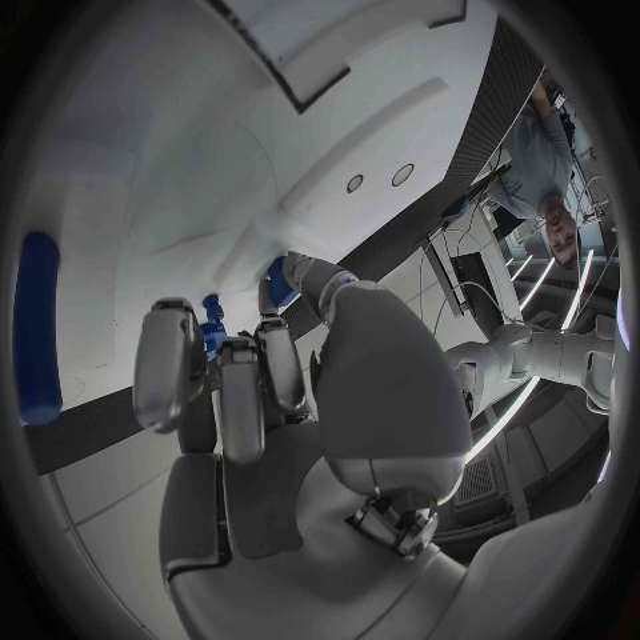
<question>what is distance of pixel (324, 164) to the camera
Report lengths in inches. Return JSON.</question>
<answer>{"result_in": 3.2}</answer>
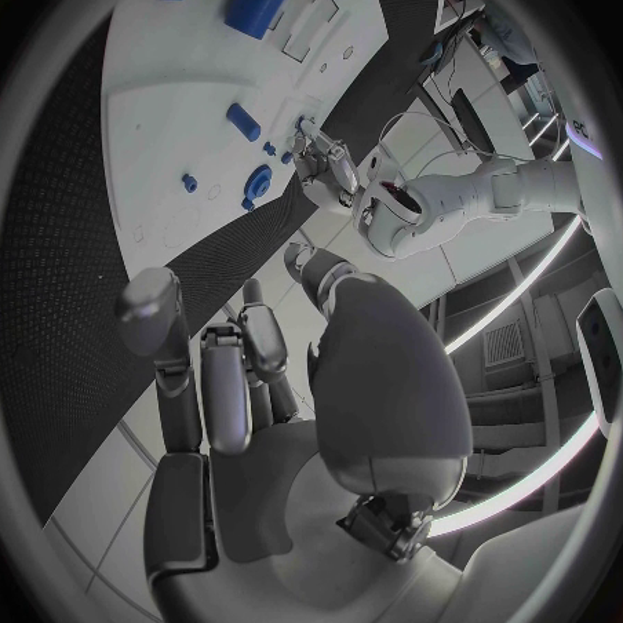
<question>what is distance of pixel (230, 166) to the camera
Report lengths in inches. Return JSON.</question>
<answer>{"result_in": 8.2}</answer>
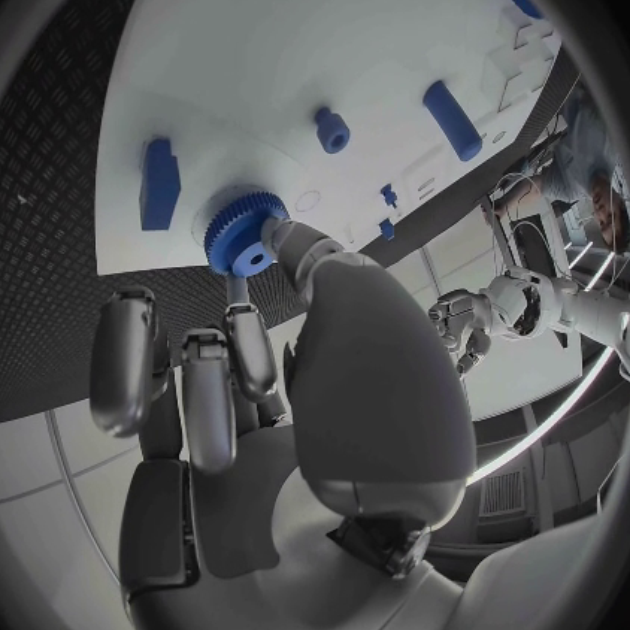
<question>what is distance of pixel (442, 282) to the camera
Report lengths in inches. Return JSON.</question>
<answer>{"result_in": 52.1}</answer>
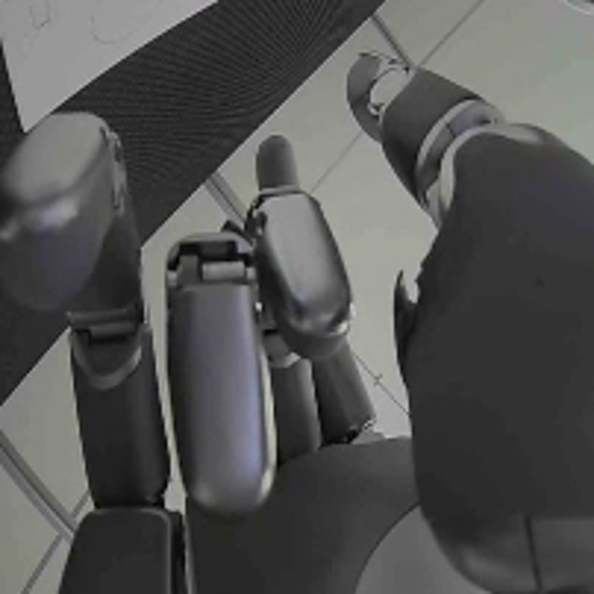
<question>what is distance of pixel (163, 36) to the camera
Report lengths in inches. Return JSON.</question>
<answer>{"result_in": 12.2}</answer>
